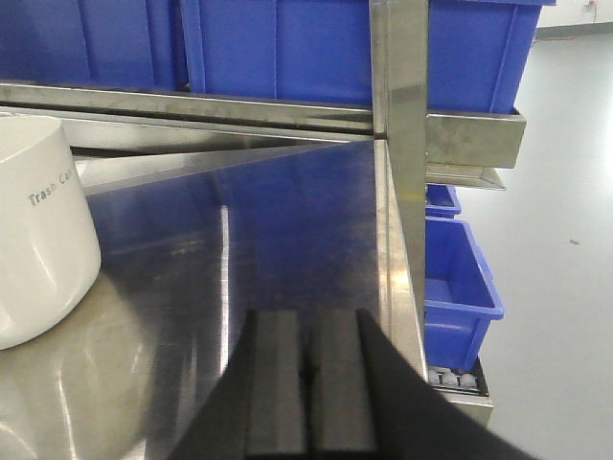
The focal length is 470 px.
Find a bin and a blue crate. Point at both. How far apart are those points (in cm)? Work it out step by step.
Bin: at (37, 239), depth ≈ 28.9 cm
Blue crate: at (460, 278), depth ≈ 118.0 cm
Gap in the image plane ≈ 56.4 cm
Depth gap = 118.0 - 28.9 = 89.1 cm
Straight-line distance = √(gap in the image plane² + depth gap²) = √(56.4² + 89.1²) = 105.5 cm
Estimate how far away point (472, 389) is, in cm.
99.8
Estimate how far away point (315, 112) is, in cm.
60.0
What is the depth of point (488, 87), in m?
0.586
